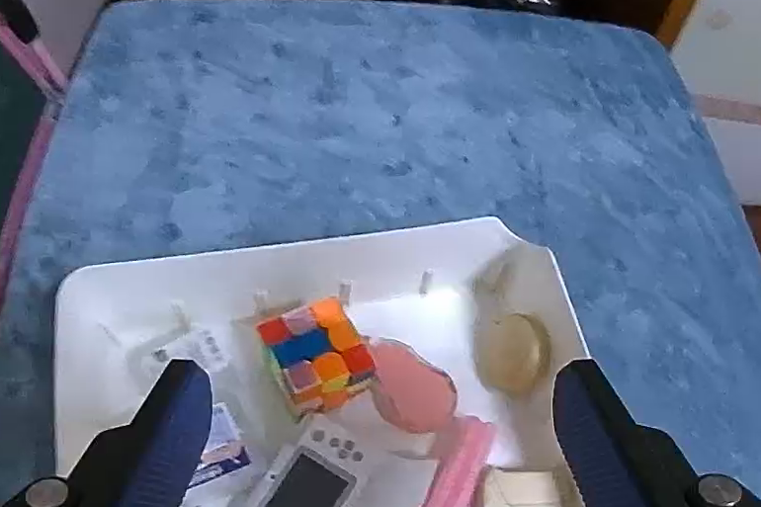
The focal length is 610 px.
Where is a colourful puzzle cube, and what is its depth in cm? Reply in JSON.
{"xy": [316, 353], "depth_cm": 35.9}
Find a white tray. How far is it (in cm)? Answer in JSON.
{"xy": [421, 286], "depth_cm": 44.1}
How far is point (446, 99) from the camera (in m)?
0.575
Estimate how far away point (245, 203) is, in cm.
48.5
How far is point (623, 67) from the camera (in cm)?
63.5
